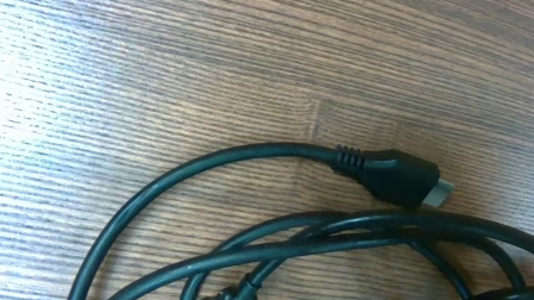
To grasp the plug at 399,176, what opening width is needed?
1. 0.8 in
2. 1.6 in
1

